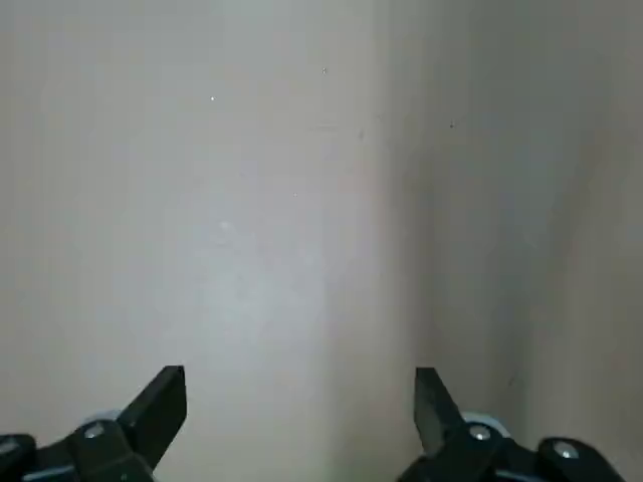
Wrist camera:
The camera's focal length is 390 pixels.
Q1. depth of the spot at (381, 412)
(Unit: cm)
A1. 60.8 centimeters

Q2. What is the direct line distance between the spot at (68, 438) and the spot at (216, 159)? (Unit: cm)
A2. 49.7 centimeters

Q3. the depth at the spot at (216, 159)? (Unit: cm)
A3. 55.3 centimeters

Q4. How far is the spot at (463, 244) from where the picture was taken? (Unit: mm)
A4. 563 millimeters

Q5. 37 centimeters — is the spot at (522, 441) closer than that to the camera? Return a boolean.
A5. false

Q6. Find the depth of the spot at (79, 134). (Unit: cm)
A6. 55.2 centimeters

